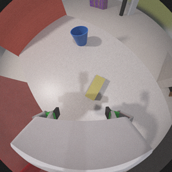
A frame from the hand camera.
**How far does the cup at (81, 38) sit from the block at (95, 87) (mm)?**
roughly 196 millimetres

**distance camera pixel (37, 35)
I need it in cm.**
roughly 34.6 centimetres

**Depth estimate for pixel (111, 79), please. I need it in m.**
roughly 0.259 metres

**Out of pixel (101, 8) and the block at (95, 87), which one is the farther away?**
pixel (101, 8)

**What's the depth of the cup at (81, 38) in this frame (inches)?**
roughly 9.0 inches

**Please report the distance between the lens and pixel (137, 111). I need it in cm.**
roughly 23.2 centimetres

